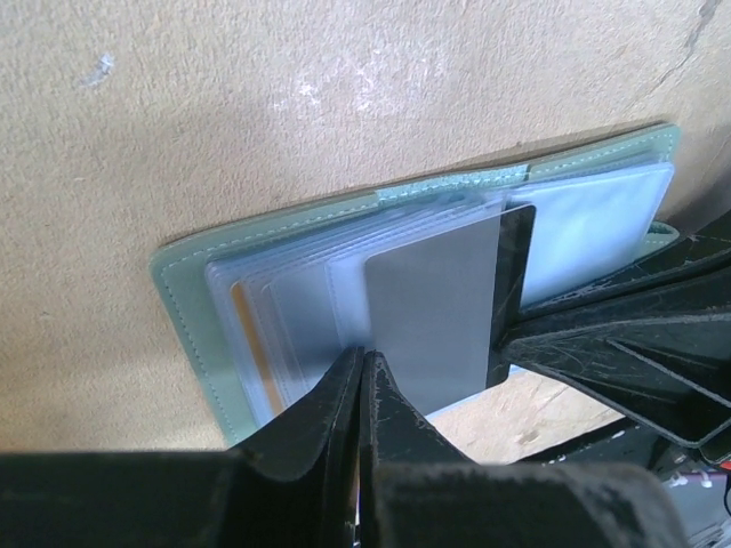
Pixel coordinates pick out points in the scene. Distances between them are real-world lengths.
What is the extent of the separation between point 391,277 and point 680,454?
340 mm

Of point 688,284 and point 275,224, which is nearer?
point 275,224

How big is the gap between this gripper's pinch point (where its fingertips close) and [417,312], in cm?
2.2

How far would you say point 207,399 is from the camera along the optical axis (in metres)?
0.15

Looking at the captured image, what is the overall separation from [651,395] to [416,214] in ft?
0.38

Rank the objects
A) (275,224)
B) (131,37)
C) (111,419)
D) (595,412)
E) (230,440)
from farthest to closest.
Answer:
(595,412) → (230,440) → (111,419) → (275,224) → (131,37)

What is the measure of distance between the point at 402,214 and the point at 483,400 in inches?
4.86

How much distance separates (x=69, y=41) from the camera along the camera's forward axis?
0.09 meters

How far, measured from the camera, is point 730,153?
0.561 ft

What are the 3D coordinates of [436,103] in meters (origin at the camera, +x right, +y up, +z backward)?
(0.018, 0.042, -0.120)

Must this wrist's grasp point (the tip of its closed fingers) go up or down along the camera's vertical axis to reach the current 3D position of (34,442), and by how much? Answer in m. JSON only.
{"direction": "down", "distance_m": 0.023}

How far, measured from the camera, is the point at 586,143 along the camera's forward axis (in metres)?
0.14

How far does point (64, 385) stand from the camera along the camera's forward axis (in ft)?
0.44

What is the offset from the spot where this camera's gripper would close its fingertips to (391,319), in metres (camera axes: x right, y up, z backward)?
(0.009, 0.012, 0.001)

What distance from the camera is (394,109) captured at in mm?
117

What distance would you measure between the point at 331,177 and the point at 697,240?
5.02 inches

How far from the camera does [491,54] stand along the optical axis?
116mm

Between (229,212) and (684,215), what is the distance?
0.561ft

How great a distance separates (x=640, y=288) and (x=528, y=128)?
0.229ft

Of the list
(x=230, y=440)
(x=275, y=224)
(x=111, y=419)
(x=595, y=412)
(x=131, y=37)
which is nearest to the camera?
(x=131, y=37)

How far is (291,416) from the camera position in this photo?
9.2cm

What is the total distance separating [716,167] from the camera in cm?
17.3

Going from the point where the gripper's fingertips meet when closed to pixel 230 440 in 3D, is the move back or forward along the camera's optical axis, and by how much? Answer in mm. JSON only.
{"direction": "forward", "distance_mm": 22}

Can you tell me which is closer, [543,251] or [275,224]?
[275,224]

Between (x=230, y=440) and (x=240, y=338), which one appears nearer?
(x=240, y=338)

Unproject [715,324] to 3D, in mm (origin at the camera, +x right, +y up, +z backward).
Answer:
(113, -16, -151)

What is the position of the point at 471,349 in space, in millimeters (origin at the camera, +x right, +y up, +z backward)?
(37, -27, -171)
